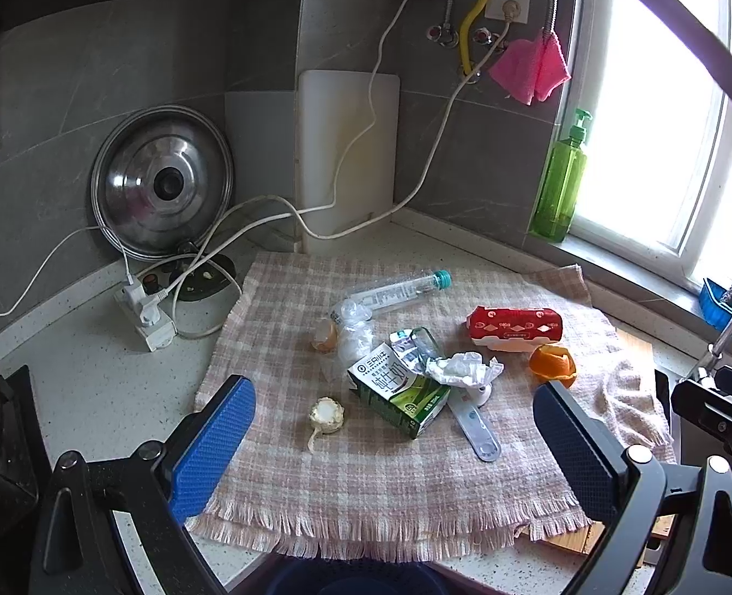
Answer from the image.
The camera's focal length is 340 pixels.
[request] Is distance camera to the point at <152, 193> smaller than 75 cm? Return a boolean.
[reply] true
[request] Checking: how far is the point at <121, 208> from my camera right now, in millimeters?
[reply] 482 mm
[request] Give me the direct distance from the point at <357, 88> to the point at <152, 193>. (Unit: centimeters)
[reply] 42 cm
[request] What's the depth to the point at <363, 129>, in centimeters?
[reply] 60 cm
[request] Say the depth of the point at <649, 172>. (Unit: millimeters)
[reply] 508 mm
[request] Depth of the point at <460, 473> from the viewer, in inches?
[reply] 12 in
